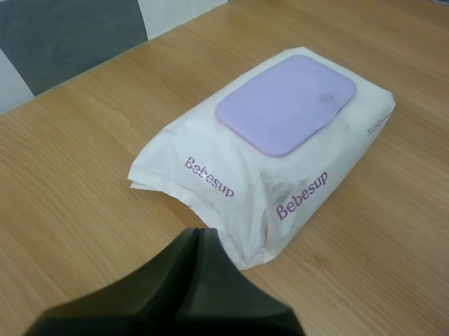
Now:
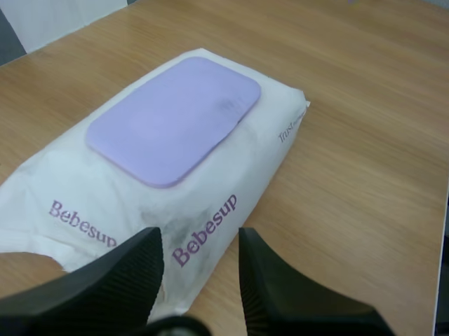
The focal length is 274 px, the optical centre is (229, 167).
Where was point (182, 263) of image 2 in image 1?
[281, 217]
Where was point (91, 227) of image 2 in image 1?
[215, 180]
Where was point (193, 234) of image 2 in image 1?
[292, 196]
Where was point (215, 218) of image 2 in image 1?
[309, 188]
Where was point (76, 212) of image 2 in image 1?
[204, 167]
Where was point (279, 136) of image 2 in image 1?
[367, 130]
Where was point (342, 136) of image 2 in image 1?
[421, 139]
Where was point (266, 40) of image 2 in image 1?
[354, 41]
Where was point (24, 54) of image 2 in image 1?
[146, 40]
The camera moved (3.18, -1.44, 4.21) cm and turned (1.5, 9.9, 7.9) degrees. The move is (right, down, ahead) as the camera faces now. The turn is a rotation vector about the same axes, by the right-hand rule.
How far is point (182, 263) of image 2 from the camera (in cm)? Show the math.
Match in image 1: (281, 217)
Lens distortion: small
With the camera's turn undone = (281, 217) rotated by (-1.5, -9.9, -7.9) degrees = (240, 219)
Shift in x = 240 - 182 = 58 px
Pixels from centre = 240 - 229 = 11 px
Depth = (focal length * move right - pixels from centre * move ahead) / shift = (274 * 3.18 - 11 * 4.21) / 58 = (871.32 - 46.31) / 58 = 825.01 / 58 = 14.2 cm
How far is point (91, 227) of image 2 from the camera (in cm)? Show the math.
Match in image 1: (215, 180)
Lens distortion: small
With the camera's turn undone = (215, 180) rotated by (-1.5, -9.9, -7.9) degrees = (169, 193)
Shift in x = 169 - 91 = 78 px
Pixels from centre = 169 - 229 = -60 px
Depth = (focal length * move right - pixels from centre * move ahead) / shift = (274 * 3.18 - (-60) * 4.21) / 78 = (871.32 - (-252.6)) / 78 = 1123.92 / 78 = 14.4 cm
